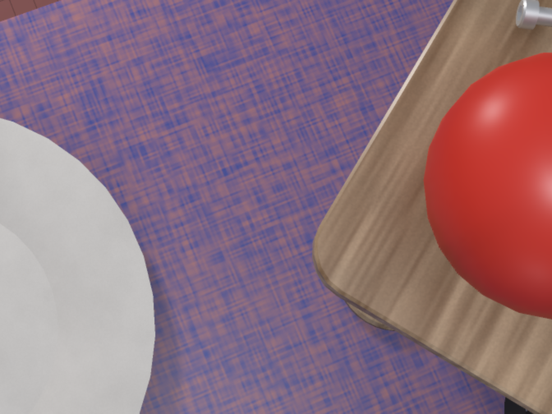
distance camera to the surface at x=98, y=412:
21.5 inches
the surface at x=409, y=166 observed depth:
11.8 inches
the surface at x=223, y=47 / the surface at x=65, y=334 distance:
8.0 inches
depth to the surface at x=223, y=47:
24.1 inches
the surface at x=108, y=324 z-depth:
22.0 inches
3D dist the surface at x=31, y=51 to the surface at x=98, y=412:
8.9 inches
